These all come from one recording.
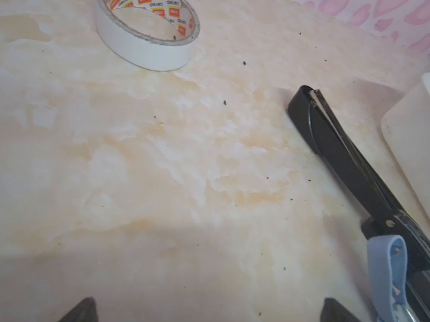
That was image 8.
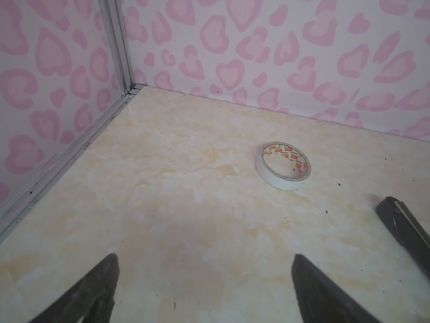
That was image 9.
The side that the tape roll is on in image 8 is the left.
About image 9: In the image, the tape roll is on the right.
